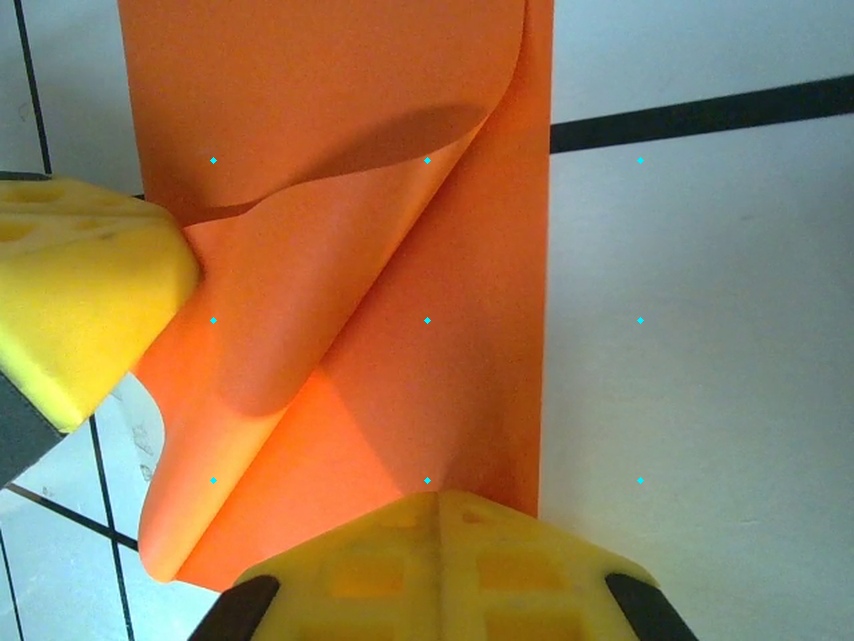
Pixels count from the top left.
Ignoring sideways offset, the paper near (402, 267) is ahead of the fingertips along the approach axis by 1.5 centimeters.
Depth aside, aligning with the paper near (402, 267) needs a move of 0.6 centimeters left and 4.2 centimeters up.
